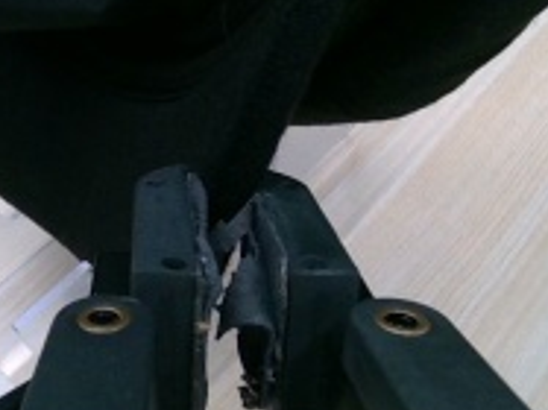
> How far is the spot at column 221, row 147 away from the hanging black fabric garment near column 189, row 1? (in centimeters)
I get 5.1 cm.
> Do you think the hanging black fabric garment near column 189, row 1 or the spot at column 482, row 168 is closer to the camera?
The hanging black fabric garment near column 189, row 1 is the nearer one.
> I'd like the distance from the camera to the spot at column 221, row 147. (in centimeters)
It's about 10.0 cm away.
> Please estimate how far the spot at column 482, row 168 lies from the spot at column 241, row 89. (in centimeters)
About 22.1 cm, straight-line.
